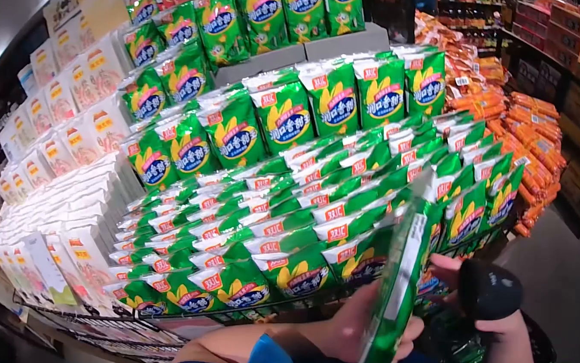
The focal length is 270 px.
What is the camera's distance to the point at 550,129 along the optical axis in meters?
0.393

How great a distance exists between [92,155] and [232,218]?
0.474 meters

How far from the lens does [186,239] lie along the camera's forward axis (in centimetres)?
40.3

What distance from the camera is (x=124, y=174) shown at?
1.762 feet

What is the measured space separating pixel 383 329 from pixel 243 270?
0.747 ft

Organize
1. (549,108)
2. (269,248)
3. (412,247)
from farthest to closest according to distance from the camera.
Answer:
(549,108) > (269,248) > (412,247)

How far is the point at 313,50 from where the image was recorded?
0.599 m

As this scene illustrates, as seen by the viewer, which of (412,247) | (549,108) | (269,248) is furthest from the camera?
(549,108)

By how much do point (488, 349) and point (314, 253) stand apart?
29.3cm

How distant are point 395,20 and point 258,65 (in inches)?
15.41

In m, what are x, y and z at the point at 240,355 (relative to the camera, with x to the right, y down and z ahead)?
(-0.075, 0.245, 0.312)

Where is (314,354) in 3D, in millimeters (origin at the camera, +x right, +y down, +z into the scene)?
(26, 218, 282)

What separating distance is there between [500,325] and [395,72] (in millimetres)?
468

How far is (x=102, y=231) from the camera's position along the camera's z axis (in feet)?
1.376

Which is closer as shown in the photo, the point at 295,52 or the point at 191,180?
the point at 191,180

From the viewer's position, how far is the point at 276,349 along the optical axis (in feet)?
0.794

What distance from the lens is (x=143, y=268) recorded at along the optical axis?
0.387 metres

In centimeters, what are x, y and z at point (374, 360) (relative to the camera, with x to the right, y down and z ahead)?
(6.8, 15.4, 18.0)

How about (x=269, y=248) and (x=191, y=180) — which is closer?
(x=269, y=248)

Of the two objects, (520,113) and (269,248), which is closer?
(269,248)

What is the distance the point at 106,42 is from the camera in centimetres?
45.9

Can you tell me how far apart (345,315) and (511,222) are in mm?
425

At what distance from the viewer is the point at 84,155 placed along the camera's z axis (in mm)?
556
